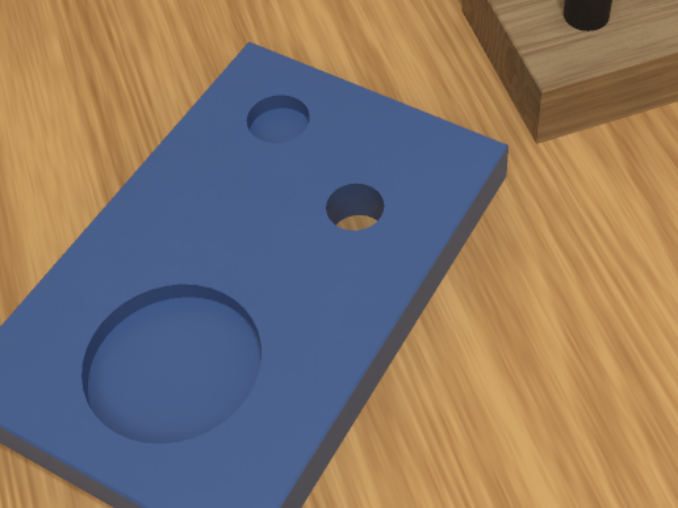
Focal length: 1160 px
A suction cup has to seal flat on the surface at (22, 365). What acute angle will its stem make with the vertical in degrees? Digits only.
0
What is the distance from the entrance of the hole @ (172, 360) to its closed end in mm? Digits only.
5
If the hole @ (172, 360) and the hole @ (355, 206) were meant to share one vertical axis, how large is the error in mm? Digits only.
54
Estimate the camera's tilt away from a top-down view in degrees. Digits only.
34
